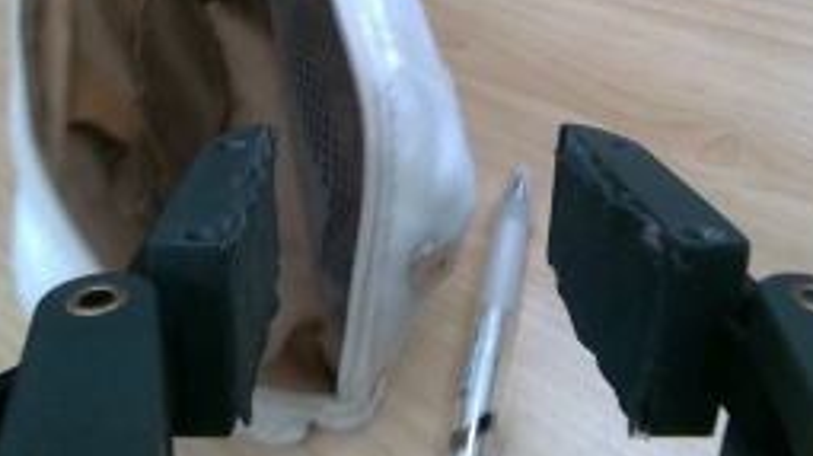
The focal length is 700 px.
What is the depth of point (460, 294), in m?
0.220
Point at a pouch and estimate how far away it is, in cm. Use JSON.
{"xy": [208, 23], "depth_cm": 30.1}
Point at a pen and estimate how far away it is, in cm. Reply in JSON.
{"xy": [476, 448], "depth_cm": 19.1}
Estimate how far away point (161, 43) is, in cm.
25.1
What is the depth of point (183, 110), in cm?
25.0
